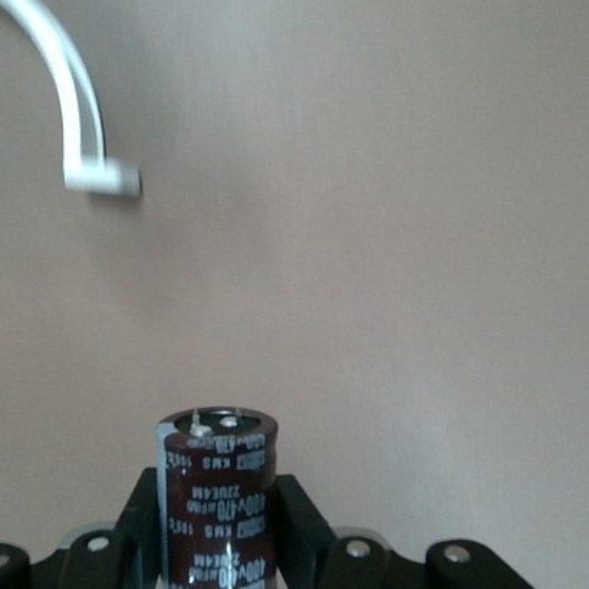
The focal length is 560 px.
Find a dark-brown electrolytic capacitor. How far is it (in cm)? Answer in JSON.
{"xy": [220, 535], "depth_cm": 12.8}
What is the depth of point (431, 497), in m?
0.276
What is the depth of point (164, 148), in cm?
25.4
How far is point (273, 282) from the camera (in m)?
0.262
